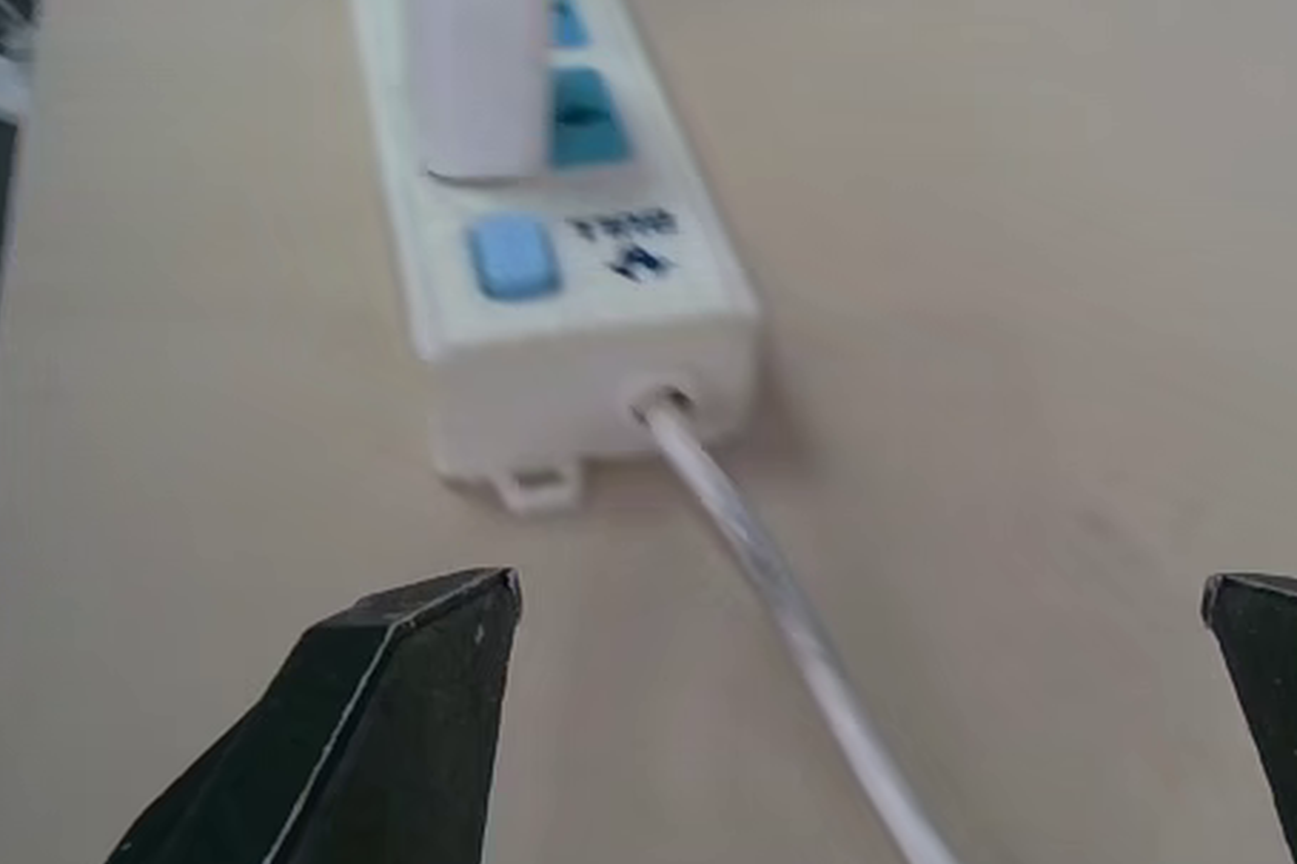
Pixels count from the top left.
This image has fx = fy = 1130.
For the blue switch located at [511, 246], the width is 14 mm.
